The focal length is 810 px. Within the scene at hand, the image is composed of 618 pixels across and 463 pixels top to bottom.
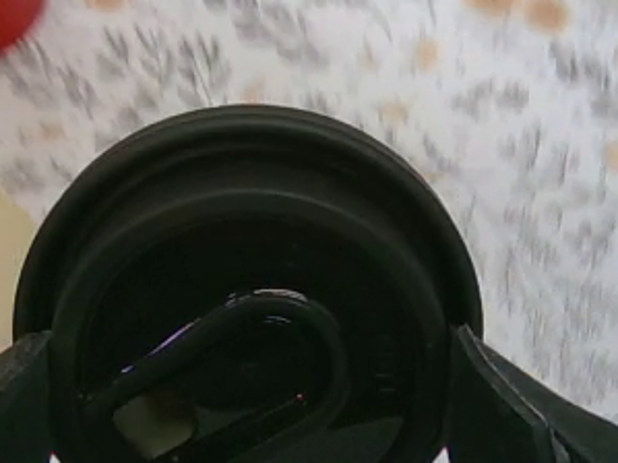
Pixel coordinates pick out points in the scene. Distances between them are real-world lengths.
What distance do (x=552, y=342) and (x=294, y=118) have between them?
404 millimetres

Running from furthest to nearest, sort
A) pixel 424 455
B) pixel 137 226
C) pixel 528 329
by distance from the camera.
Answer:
pixel 528 329 → pixel 424 455 → pixel 137 226

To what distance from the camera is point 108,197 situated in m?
0.14

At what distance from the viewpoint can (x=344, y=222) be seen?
0.14 m

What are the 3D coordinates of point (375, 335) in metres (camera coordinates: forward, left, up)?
(0.145, -0.012, -0.019)

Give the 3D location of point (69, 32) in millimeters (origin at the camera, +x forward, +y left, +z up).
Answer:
(514, 154, 128)

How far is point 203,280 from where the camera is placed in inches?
5.51

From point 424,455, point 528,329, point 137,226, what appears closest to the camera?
point 137,226

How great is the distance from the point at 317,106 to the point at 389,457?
38.9 cm

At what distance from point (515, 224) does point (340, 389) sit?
398 mm

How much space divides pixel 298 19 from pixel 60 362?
1.406ft

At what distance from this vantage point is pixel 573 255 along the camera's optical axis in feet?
1.71

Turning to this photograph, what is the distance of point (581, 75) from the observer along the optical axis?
54.9 centimetres

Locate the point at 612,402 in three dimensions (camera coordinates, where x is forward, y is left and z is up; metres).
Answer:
(0.503, -0.185, -0.104)

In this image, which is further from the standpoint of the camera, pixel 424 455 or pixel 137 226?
pixel 424 455

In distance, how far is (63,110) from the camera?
50.2 cm

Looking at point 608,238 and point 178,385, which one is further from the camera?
point 608,238

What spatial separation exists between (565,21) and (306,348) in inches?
18.69

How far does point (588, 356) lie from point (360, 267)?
16.10 inches

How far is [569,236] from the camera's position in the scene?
52.3 cm

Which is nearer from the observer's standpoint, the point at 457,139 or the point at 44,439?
the point at 44,439

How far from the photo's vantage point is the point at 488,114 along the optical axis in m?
0.54

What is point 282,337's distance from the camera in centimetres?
14.4
